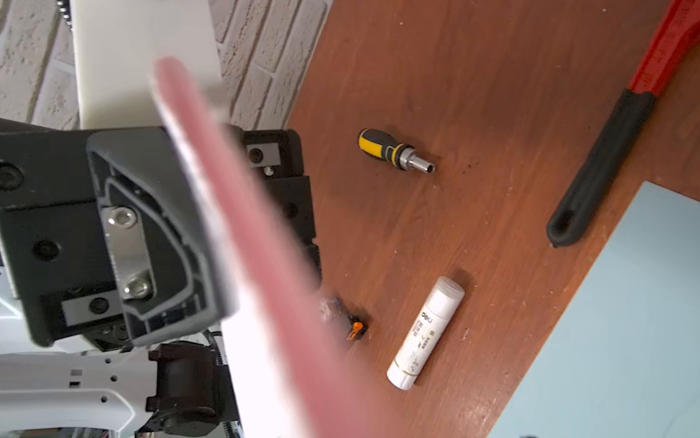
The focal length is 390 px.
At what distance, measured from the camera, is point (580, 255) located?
260mm

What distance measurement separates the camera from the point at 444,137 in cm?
39.1

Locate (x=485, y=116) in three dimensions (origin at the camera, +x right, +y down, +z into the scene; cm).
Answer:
(12.7, -8.9, 35.6)

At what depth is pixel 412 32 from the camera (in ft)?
1.551

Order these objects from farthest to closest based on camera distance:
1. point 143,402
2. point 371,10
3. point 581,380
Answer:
point 371,10, point 143,402, point 581,380

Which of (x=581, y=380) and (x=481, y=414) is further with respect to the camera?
(x=481, y=414)

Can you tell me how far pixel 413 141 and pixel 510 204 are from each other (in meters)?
0.146

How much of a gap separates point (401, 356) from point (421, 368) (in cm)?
2.0

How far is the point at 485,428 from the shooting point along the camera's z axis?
0.285m

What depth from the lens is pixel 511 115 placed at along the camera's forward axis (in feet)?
1.097

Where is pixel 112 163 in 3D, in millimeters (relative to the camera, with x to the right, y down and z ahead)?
(-64, -14, 117)

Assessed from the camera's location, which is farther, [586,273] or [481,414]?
[481,414]

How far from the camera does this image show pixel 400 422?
0.352 m

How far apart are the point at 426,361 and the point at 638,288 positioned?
0.176 meters

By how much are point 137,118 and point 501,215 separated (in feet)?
0.865

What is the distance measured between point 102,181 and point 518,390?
27.7cm

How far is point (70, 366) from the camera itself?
0.387 m

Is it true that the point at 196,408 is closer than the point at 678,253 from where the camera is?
No

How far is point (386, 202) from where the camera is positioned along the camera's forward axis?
1.437 ft

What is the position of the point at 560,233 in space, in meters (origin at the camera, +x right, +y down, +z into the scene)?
(0.152, 0.010, 0.265)

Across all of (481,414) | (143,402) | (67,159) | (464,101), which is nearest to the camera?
(67,159)

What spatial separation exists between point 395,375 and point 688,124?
277mm

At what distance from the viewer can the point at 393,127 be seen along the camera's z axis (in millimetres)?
460
